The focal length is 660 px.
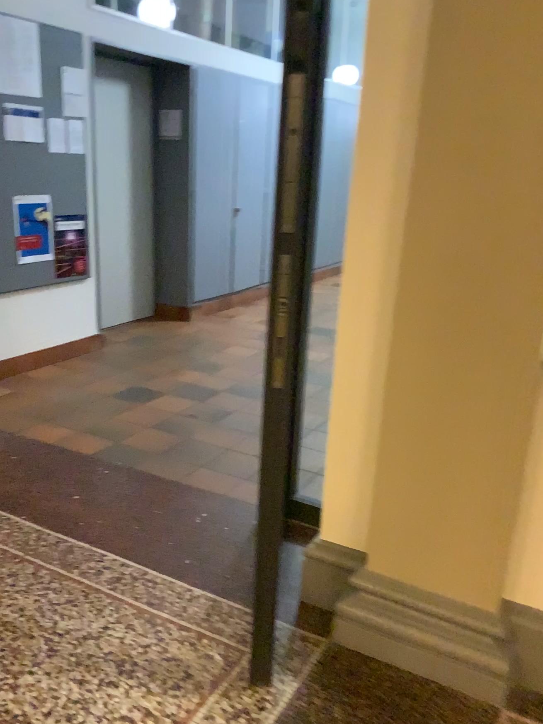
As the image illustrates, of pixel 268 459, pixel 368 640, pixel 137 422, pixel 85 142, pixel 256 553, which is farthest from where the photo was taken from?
pixel 85 142

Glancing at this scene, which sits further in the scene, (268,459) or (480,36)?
(268,459)

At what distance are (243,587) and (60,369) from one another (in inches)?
105

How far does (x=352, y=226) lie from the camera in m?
1.89

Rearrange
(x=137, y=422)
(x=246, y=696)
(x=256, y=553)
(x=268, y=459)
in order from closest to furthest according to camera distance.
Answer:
(x=246, y=696) → (x=256, y=553) → (x=268, y=459) → (x=137, y=422)

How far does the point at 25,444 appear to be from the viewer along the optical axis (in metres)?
3.29

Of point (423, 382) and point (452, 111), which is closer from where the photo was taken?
point (452, 111)

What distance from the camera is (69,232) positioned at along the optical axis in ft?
15.2

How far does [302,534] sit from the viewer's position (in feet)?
8.56

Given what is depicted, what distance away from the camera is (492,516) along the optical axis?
5.98ft

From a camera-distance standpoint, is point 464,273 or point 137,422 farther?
point 137,422

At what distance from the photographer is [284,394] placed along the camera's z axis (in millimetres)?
2537

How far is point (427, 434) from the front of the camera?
1.85m

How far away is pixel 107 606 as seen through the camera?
2131 mm

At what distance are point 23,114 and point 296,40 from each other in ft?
10.5

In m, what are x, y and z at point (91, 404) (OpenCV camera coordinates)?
(-1.06, 0.25, 3.87)

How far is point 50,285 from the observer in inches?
180

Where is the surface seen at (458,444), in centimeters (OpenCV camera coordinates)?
(51, 23, 181)

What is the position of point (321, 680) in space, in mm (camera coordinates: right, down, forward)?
(142, 906, 1875)

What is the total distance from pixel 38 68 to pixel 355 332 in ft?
10.7

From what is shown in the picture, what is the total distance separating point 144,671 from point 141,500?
1.00m

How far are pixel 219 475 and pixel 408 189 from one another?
1.76m

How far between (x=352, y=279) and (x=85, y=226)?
10.8ft
